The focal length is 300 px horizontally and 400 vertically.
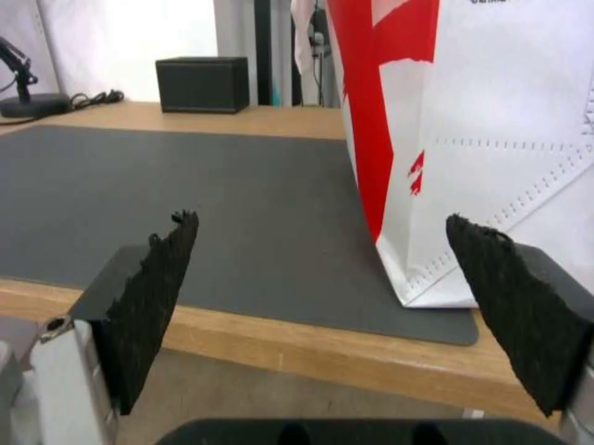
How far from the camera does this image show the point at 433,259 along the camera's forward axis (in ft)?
0.739

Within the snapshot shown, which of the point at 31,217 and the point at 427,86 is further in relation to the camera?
the point at 31,217

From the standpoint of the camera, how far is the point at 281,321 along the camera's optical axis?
0.227m

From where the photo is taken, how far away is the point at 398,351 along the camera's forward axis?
20.7 centimetres

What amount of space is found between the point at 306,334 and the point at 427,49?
0.536 feet

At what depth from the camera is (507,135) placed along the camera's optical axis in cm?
18.9

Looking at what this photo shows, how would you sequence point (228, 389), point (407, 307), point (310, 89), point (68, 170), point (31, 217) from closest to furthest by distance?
point (407, 307)
point (31, 217)
point (68, 170)
point (228, 389)
point (310, 89)

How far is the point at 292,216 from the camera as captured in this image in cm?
34.8

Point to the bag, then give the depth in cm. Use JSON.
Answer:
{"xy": [495, 123], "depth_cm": 18.9}

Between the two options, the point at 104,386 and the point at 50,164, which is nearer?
the point at 104,386

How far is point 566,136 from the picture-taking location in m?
0.184

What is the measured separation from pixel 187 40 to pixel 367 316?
2.729 feet

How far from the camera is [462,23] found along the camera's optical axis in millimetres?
178

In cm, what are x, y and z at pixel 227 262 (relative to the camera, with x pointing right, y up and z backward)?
(-6.6, -2.8, -28.2)

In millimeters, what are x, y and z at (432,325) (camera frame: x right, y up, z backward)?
(99, -57, -222)

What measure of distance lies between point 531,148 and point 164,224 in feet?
1.097

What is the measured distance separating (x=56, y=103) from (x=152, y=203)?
0.636 metres

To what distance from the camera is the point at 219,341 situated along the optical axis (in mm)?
224
